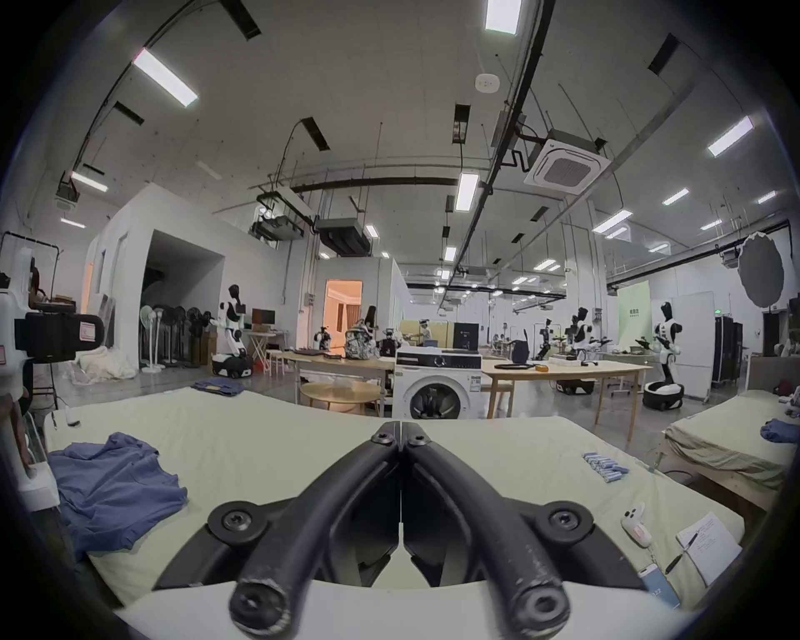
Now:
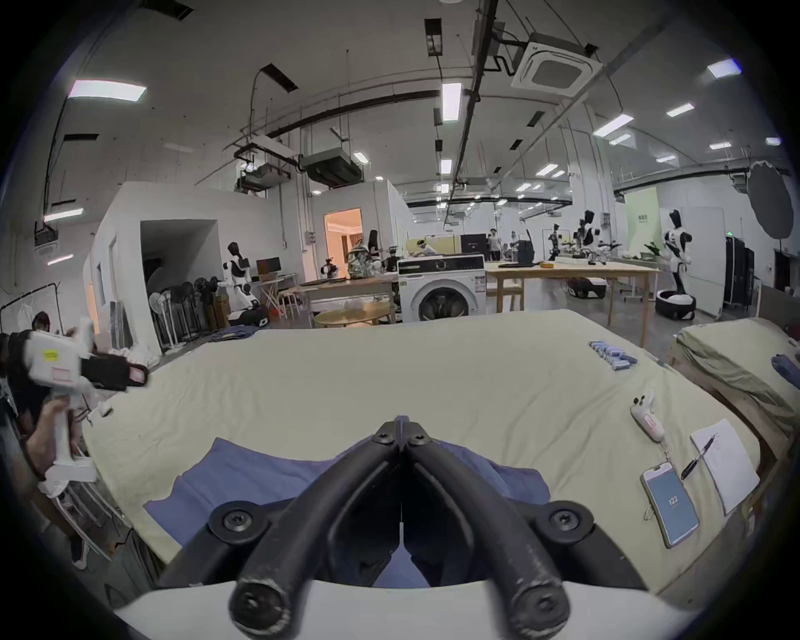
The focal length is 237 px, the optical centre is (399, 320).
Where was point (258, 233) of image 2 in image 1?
[261, 282]
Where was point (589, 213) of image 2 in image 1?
[582, 310]
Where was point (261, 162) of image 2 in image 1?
[279, 212]
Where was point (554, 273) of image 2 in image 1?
[548, 376]
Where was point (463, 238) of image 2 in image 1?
[456, 325]
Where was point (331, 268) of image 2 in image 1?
[325, 336]
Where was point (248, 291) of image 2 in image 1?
[238, 338]
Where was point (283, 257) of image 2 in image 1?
[278, 312]
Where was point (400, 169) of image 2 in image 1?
[406, 249]
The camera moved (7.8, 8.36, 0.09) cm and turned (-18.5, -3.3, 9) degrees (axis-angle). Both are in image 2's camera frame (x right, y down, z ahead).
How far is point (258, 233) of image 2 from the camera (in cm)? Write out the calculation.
Match in image 1: (261, 282)
Lens distortion: too large to triangulate
Depth by eye ≈ 516.9 cm
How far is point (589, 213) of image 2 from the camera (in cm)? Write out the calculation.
Match in image 1: (582, 310)
Lens distortion: too large to triangulate
Depth by eye ≈ 299.1 cm
